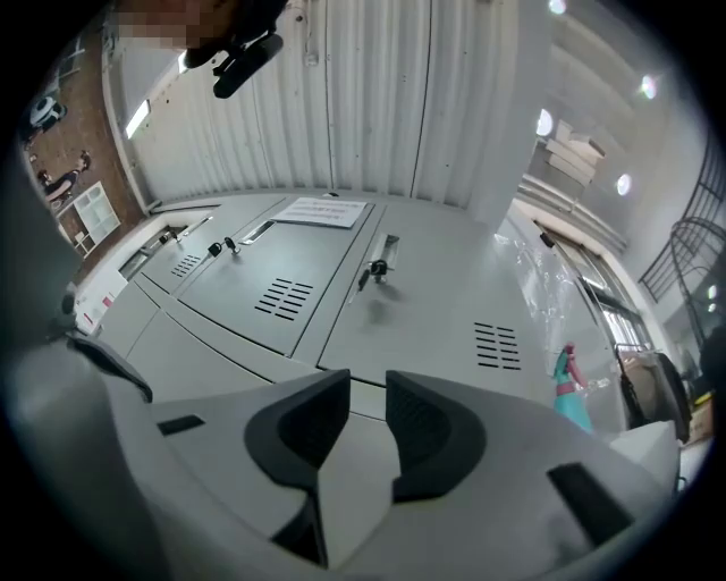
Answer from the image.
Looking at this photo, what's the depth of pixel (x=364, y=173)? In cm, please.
133.8 centimetres
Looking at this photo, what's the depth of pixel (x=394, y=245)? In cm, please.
31.0 centimetres
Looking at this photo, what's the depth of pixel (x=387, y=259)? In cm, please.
28.3 centimetres
